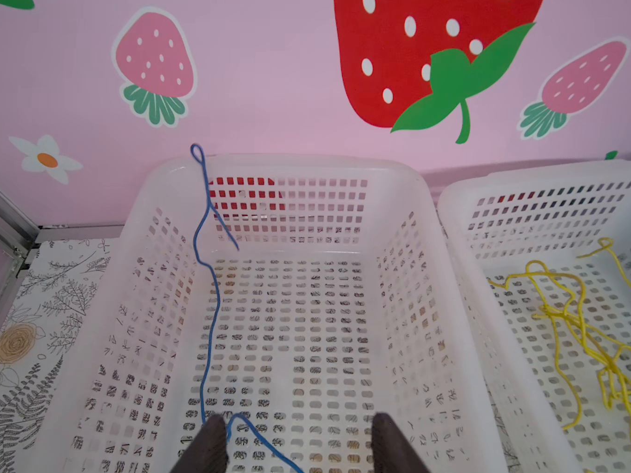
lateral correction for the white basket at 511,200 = Right: 0.209 metres
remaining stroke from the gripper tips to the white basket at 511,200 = 0.230 metres
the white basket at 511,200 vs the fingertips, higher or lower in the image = Higher
